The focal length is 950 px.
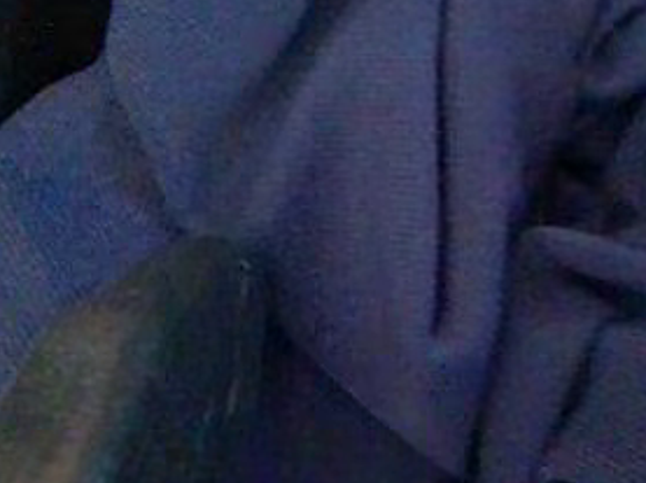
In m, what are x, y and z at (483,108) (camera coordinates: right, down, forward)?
(0.018, -0.015, 0.105)

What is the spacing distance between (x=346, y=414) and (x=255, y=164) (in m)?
0.029

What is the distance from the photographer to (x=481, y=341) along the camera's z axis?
9.9 cm

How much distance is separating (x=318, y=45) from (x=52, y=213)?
3.3 centimetres

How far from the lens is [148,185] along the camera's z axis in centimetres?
10.7

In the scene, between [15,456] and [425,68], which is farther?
[425,68]

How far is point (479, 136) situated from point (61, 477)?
0.204ft

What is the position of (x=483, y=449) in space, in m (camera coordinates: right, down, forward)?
(0.018, 0.023, 0.104)

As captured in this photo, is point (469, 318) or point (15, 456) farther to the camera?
point (469, 318)

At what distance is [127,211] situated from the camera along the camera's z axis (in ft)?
0.349

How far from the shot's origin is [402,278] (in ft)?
0.325

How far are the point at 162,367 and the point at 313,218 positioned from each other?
0.039 metres

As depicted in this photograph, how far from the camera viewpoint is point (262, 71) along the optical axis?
0.335 ft

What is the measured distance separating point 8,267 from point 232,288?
0.039 m

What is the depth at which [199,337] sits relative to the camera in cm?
6.7

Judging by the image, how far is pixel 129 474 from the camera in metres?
0.069

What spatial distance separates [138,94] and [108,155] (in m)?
0.011

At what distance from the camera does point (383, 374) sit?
0.327ft

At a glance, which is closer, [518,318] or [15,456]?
[15,456]

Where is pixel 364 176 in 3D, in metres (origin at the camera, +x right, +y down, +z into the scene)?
(0.005, -0.007, 0.100)

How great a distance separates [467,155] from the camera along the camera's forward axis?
0.104 m
